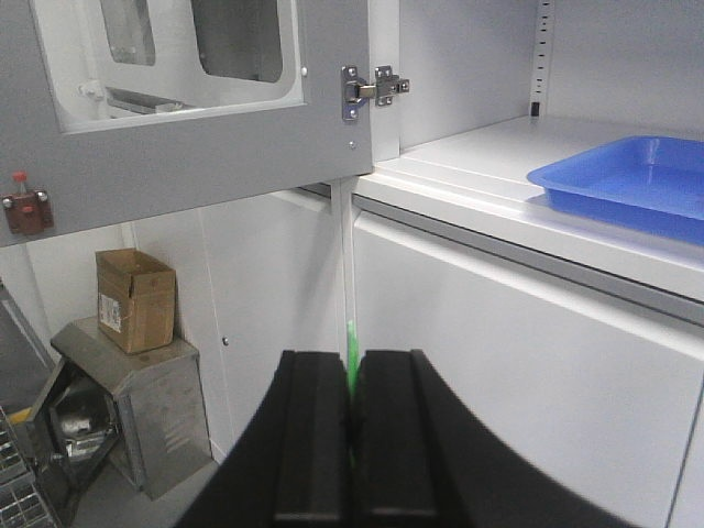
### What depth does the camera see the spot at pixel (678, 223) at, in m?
0.415 meters

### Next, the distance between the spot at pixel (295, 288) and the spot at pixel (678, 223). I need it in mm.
589 millimeters

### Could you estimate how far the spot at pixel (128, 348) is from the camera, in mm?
1289 millimeters

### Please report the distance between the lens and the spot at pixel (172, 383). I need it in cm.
132.9 centimeters

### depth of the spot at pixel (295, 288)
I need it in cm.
88.8 centimeters

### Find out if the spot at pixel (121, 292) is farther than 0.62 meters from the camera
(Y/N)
Y

